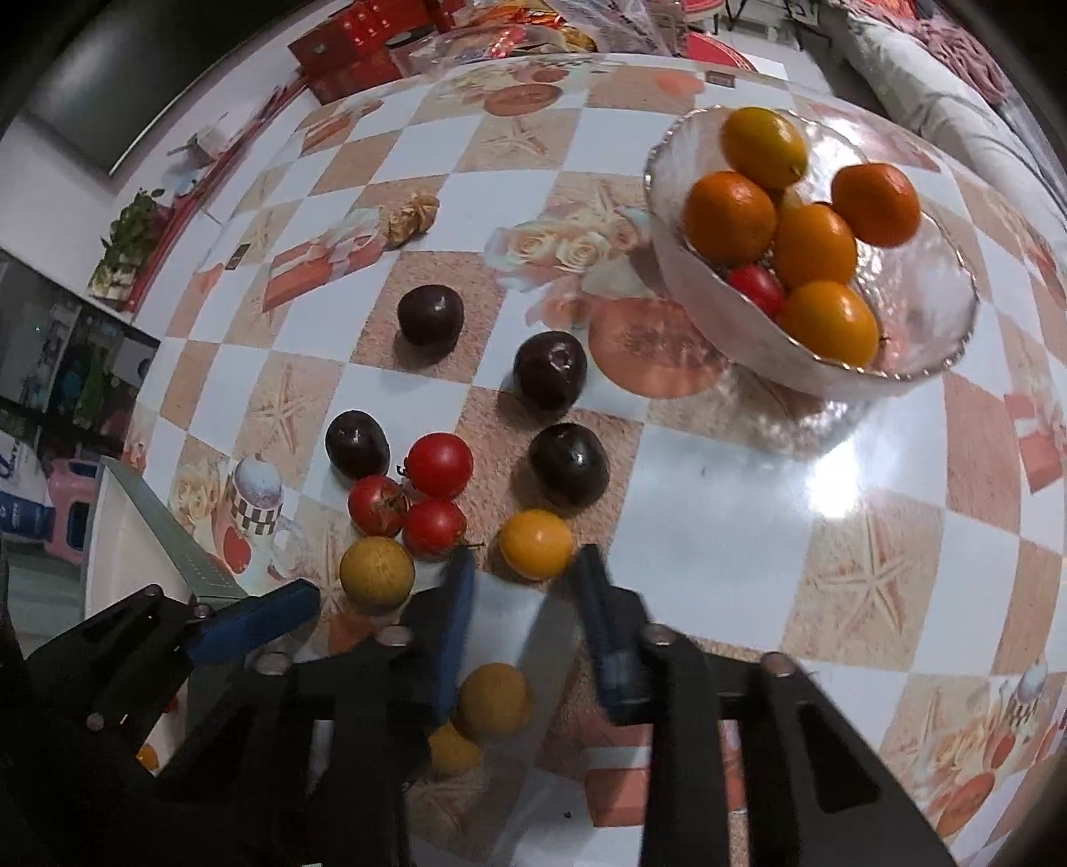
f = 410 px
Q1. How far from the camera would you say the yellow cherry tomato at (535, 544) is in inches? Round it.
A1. 5

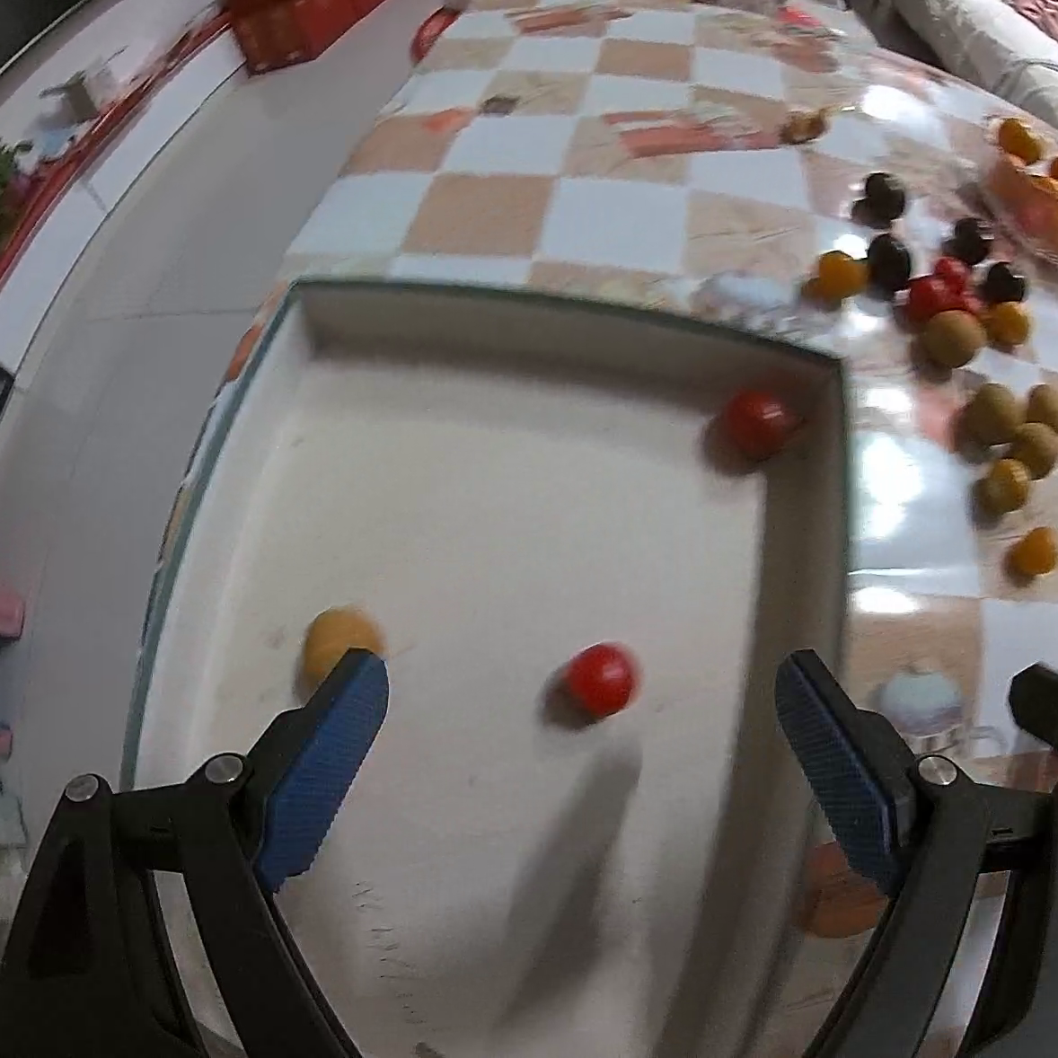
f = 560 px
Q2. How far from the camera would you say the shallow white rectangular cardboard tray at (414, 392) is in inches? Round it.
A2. 8

